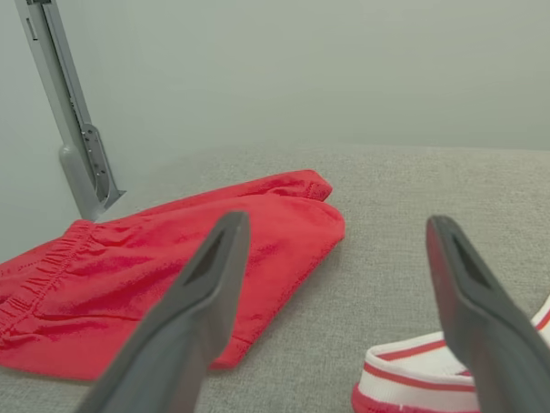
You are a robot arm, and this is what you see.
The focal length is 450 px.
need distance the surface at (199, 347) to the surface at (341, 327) It's about 193 mm.
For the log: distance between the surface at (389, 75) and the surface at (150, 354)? Estimated: 783 mm.
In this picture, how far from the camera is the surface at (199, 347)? It's roughly 78 mm from the lens.
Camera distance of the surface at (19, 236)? Depth: 748 mm.
